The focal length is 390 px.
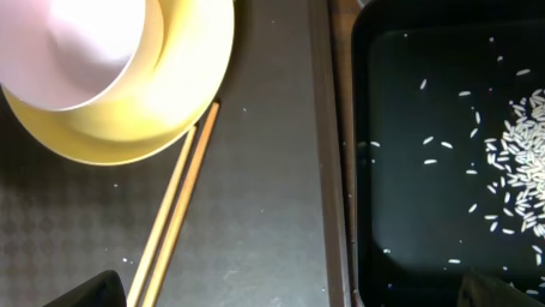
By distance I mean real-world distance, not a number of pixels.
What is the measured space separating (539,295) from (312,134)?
0.170 metres

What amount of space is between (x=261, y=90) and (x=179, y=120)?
6.2 cm

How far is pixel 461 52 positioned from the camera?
236 mm

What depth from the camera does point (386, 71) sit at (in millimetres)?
247

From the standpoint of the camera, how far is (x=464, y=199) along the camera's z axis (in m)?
0.236

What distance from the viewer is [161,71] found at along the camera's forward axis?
279 mm

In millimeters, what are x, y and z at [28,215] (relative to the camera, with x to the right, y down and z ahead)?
(-193, 49, 309)

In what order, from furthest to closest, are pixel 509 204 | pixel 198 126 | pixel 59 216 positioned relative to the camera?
pixel 59 216 → pixel 198 126 → pixel 509 204

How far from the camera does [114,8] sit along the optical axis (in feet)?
0.937

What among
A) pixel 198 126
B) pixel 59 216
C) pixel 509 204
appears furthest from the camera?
pixel 59 216

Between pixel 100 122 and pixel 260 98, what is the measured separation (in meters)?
0.123

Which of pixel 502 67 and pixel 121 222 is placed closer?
pixel 502 67

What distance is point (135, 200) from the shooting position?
28.8cm

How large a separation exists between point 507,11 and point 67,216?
331mm

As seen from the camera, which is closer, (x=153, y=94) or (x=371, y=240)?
(x=371, y=240)

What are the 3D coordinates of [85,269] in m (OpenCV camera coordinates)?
(-0.143, 0.088, 0.298)

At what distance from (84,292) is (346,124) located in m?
0.198

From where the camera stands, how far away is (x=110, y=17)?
287 millimetres

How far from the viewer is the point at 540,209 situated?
0.226 m

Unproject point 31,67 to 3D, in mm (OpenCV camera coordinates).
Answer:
(-168, -60, 276)

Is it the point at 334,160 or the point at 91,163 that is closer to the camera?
the point at 334,160

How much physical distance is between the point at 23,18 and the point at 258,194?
0.205m

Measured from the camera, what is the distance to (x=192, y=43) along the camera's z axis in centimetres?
27.1
